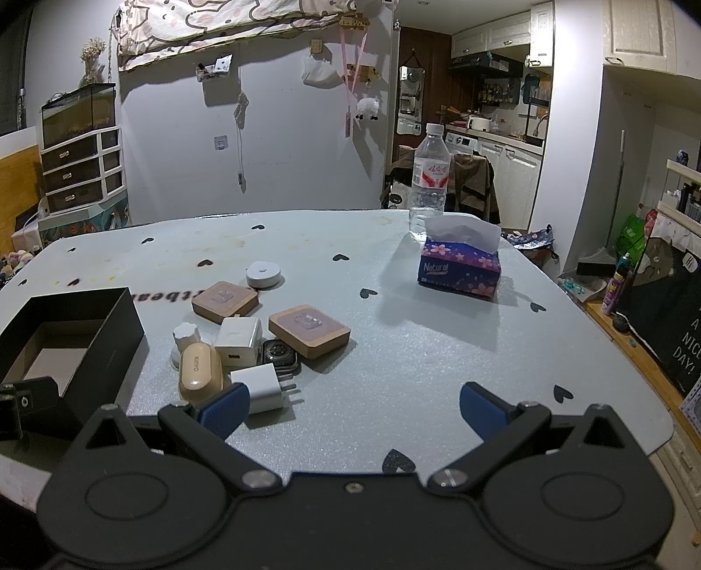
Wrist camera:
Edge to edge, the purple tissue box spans 7cm.
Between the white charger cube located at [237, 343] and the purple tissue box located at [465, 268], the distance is 30cm.
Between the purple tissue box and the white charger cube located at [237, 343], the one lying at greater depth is the purple tissue box.
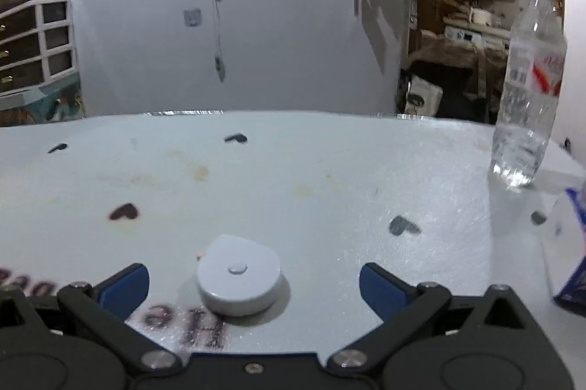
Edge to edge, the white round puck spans 5cm.
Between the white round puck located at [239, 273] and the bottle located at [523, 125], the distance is 31cm.
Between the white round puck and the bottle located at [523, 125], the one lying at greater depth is the bottle.
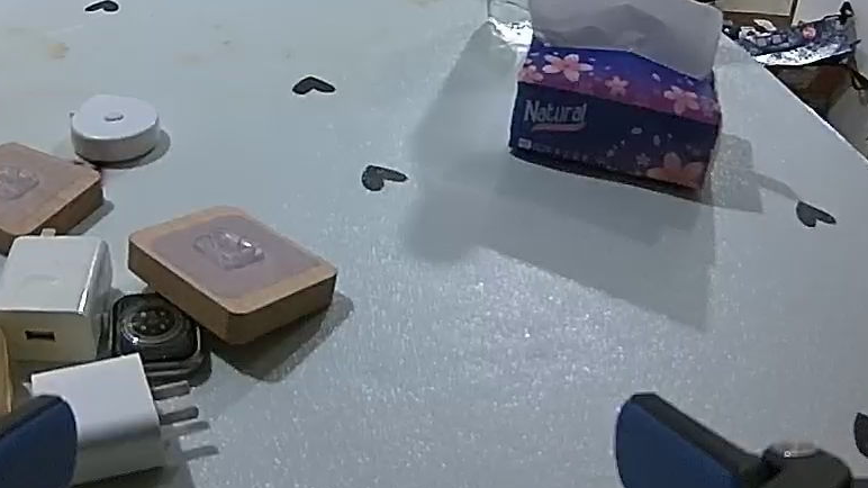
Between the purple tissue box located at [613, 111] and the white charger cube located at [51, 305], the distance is 30cm.
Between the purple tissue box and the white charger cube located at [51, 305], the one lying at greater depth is the purple tissue box.
